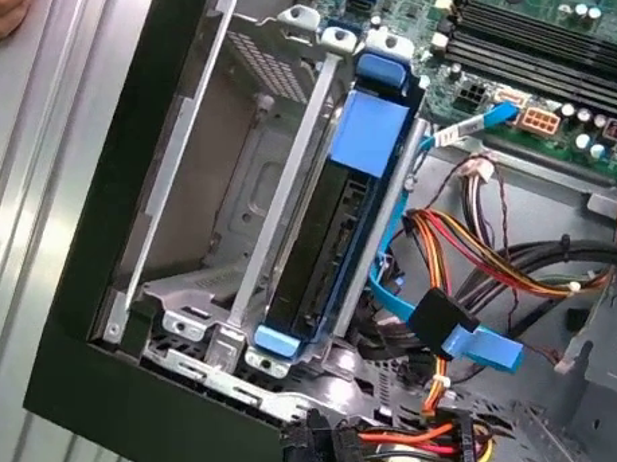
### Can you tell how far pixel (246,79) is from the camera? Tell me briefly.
Depth: 29.6 centimetres.

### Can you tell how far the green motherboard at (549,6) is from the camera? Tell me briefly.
Depth: 31.6 centimetres.

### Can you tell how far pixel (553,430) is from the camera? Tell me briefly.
Depth: 32.3 centimetres.

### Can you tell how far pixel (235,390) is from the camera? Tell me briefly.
Depth: 18.8 centimetres.

